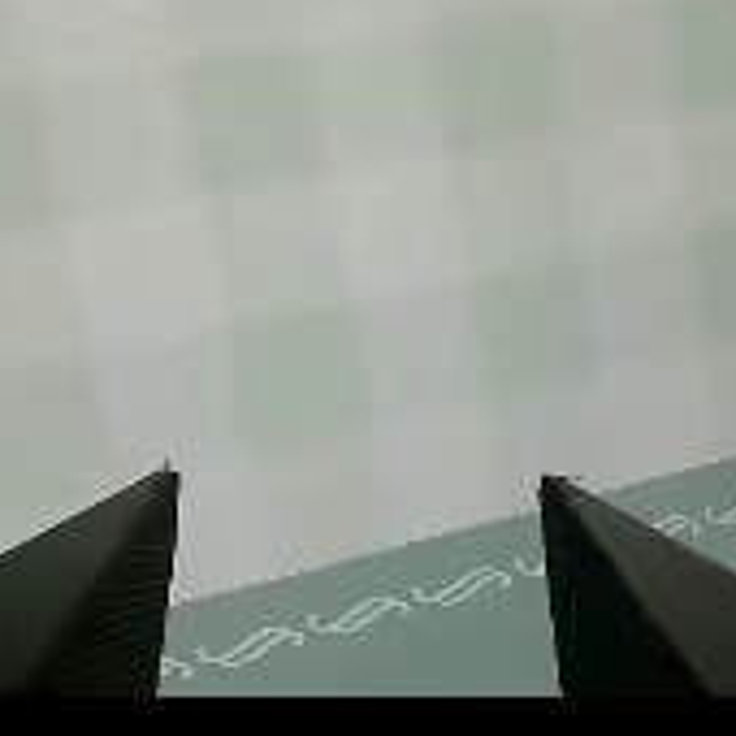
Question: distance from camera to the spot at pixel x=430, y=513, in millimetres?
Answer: Approx. 322 millimetres.

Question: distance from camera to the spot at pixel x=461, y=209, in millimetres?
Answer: Approx. 317 millimetres.

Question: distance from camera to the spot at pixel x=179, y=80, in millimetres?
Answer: Approx. 294 millimetres.

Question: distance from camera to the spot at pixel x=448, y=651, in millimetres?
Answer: Approx. 327 millimetres.

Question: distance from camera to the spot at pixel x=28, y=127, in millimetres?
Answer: Approx. 286 millimetres.

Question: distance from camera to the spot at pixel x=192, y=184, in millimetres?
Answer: Approx. 297 millimetres.

